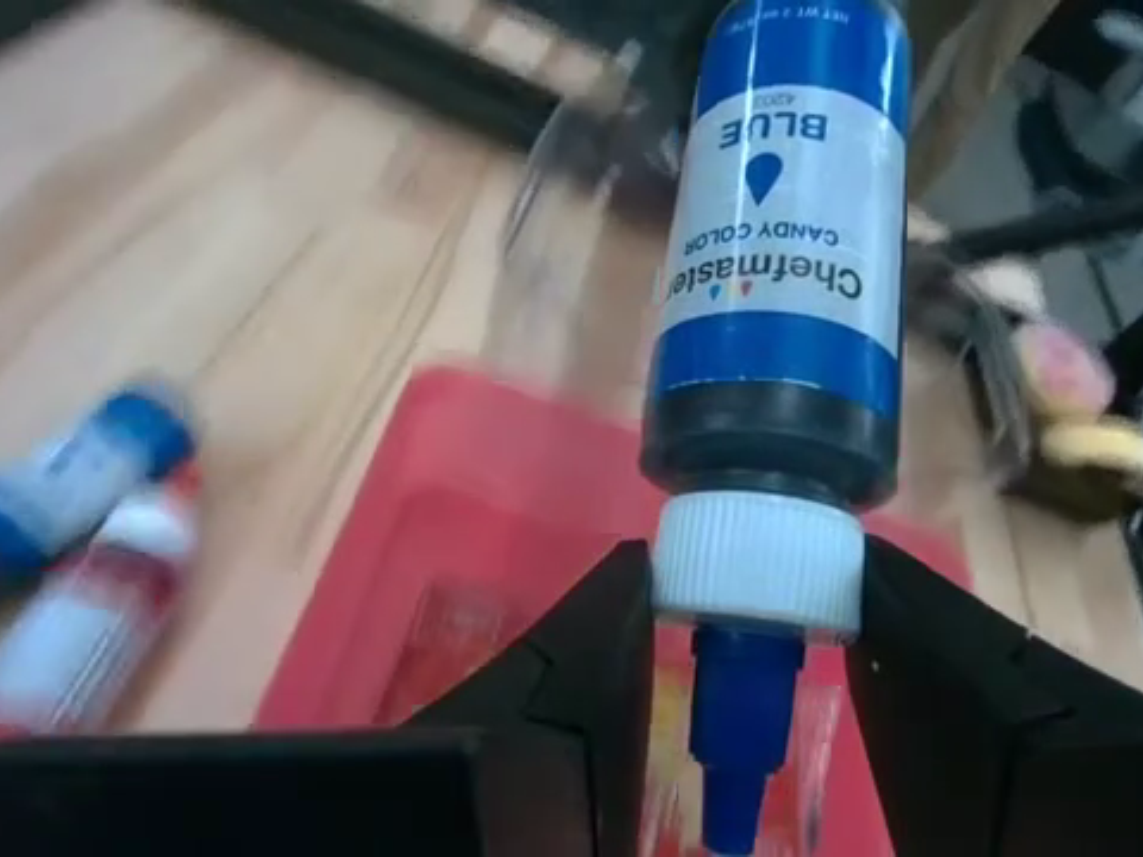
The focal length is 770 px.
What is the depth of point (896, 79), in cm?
11.6
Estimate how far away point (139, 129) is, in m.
0.40
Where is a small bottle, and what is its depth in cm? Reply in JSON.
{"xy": [46, 686], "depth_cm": 21.5}
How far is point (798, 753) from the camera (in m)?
0.31
